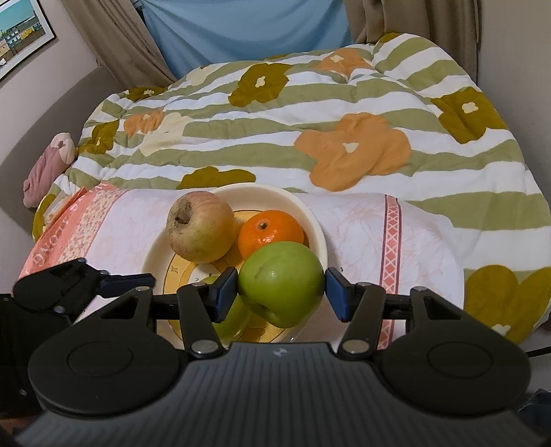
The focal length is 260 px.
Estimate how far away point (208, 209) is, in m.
0.23
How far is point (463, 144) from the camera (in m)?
0.47
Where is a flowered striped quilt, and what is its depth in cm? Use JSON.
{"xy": [389, 117], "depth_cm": 57.3}
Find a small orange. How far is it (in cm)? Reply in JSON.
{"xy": [270, 225], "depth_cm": 21.6}
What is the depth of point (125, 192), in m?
0.43
